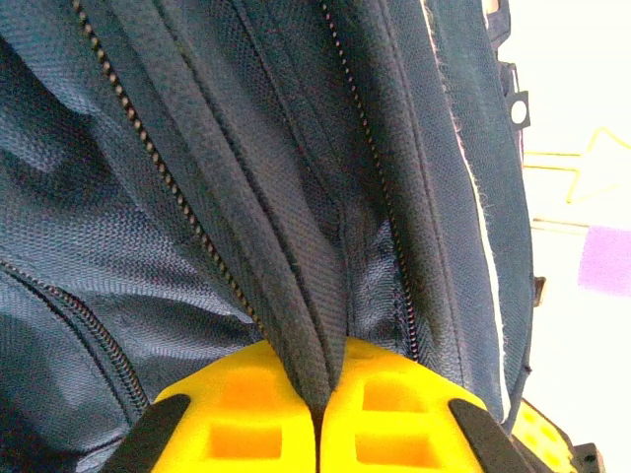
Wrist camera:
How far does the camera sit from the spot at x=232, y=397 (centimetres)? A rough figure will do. The spot at x=232, y=397 sits about 6 cm away.
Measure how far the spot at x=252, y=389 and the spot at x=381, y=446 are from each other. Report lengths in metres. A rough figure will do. approx 0.02 m
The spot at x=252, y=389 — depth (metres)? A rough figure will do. I'd say 0.07 m.
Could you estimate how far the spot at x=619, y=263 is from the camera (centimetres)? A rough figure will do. Its depth is about 40 cm.
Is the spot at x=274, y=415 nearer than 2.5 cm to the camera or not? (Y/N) N
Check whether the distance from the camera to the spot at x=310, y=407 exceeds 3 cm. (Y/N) Y
